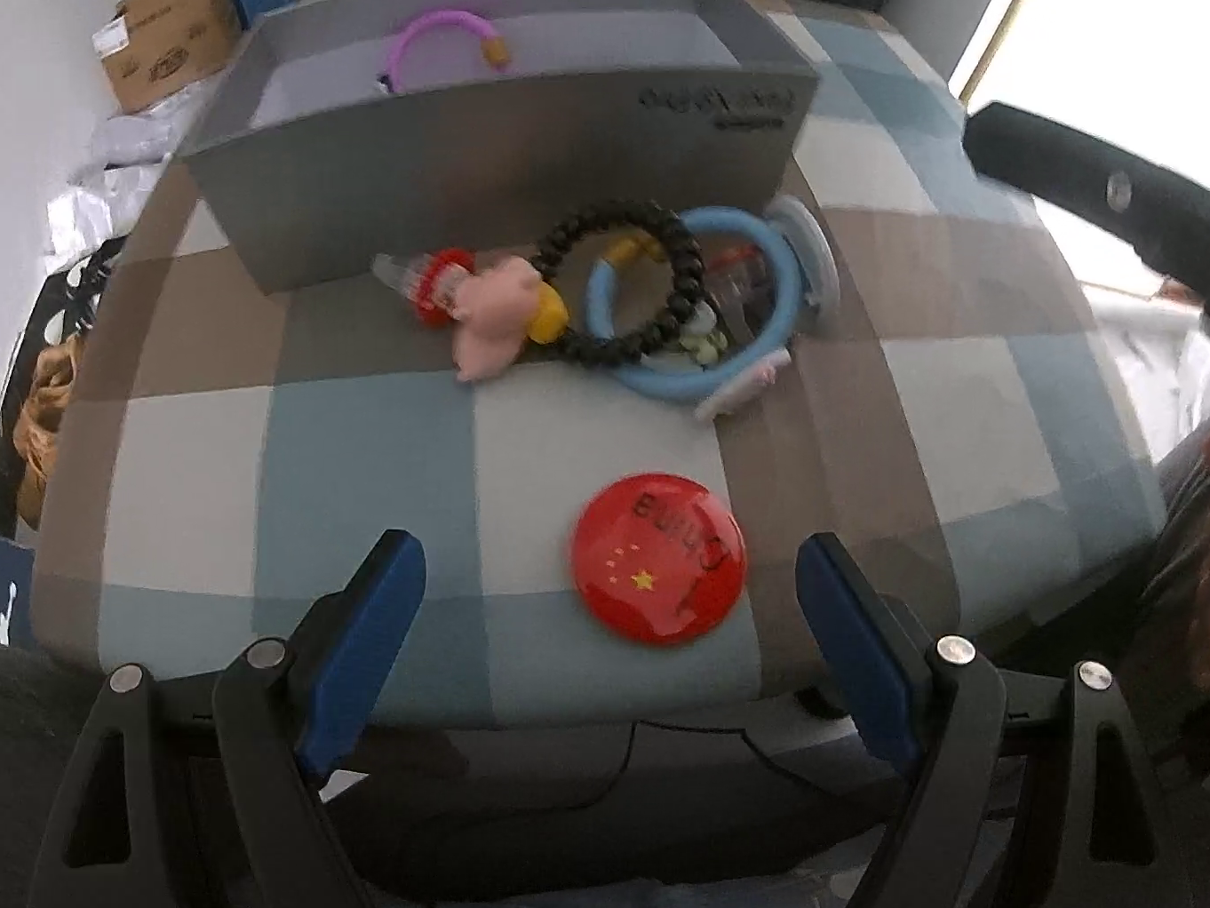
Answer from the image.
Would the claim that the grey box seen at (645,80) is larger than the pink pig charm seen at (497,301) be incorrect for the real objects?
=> no
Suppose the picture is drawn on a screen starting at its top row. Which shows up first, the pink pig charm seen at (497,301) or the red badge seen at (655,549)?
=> the pink pig charm
